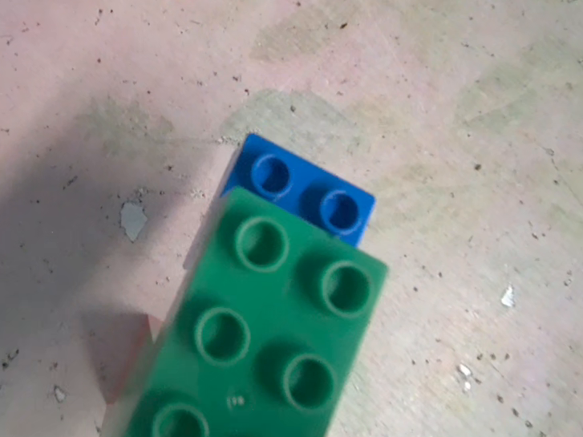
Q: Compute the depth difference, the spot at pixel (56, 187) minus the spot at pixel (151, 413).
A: approx. 3.3 inches
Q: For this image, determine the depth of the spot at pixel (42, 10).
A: approx. 6.9 inches
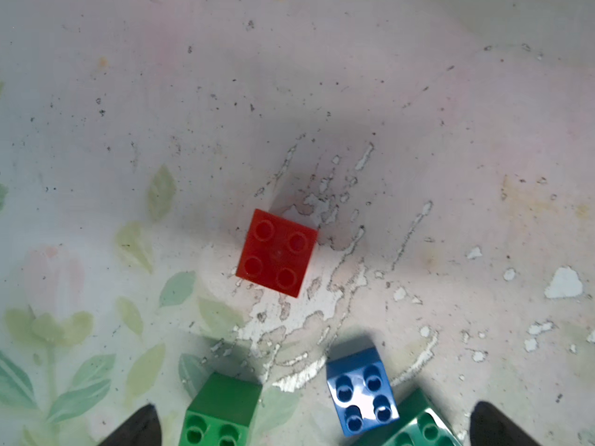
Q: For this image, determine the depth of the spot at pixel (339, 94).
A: approx. 7.1 inches
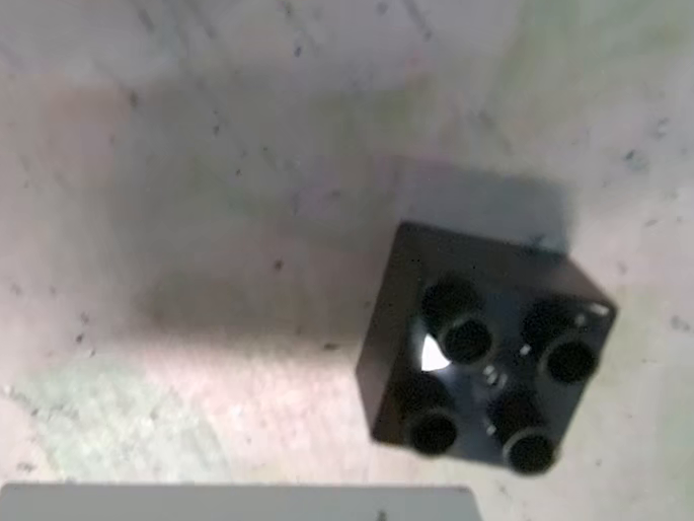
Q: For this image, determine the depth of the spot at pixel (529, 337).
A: approx. 4.5 inches
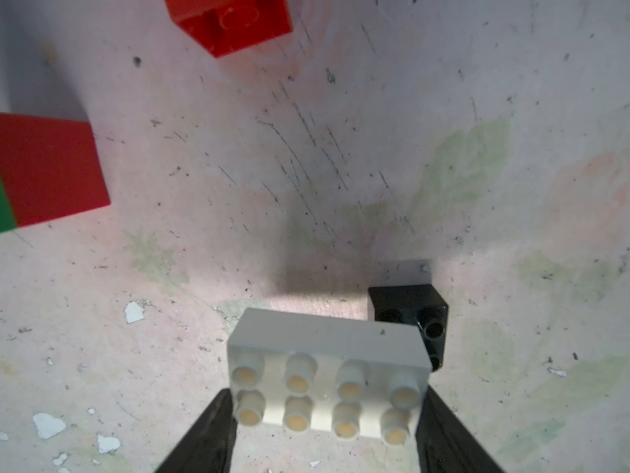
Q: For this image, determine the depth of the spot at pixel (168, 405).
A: approx. 6.1 inches
